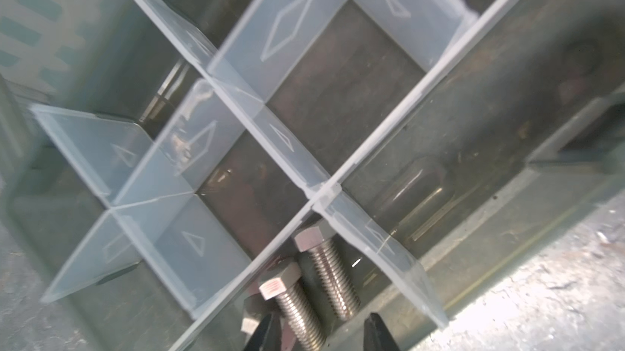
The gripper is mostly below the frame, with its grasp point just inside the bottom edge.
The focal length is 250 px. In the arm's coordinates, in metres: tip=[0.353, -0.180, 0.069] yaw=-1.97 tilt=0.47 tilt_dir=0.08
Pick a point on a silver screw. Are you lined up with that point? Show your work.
Silver screw: pixel (313, 238)
Spot straight below the gripper: (334, 284)
Offset right in the image: about -0.010 m
Offset up in the image: about 0.024 m
Image right, in the arm's axes = (cos(yaw), sin(yaw)) = (cos(-1.97), sin(-1.97)) = (-0.389, -0.921)
Image up, in the arm's axes = (-sin(yaw), cos(yaw)) = (0.921, -0.389)
Move = offset right * image right + offset up * image up = -0.010 * (-0.389, -0.921) + 0.024 * (0.921, -0.389) = (0.026, 0.000) m
New position = tip + move = (0.353, -0.180) + (0.026, 0.000) = (0.379, -0.180) m
Distance to move = sqrt(0.026^2 + 0.000^2) = 0.026 m
Lined up (within 0.02 m)? 0.026 >= 0.02, so no
